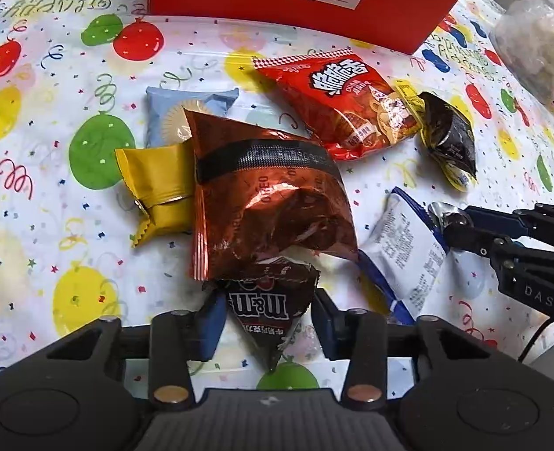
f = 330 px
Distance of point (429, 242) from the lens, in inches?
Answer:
Somewhere near 8.3 in.
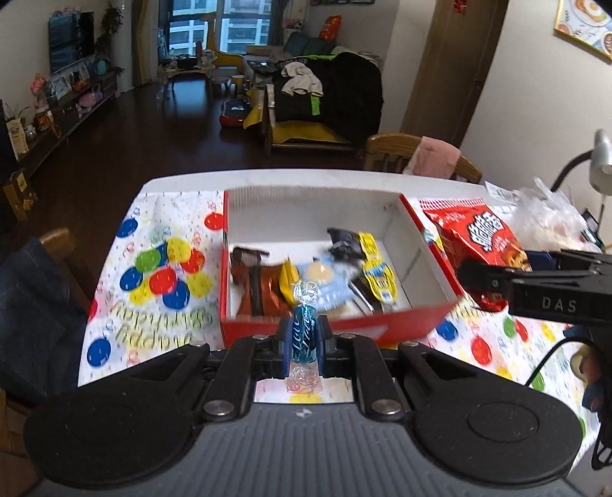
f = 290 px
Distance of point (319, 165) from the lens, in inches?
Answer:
Somewhere near 82.9 in.
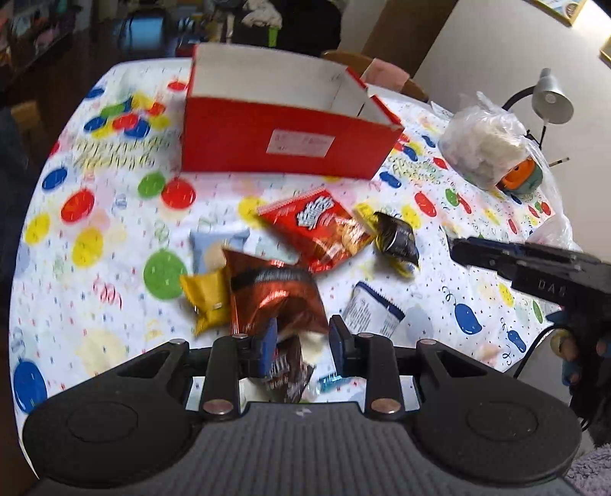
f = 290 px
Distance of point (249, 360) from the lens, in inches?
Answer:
Somewhere near 3.9 in.
